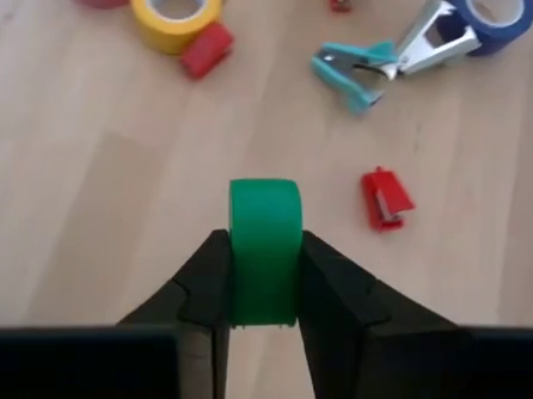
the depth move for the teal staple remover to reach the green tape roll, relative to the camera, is closer
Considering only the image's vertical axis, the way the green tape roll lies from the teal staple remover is down.
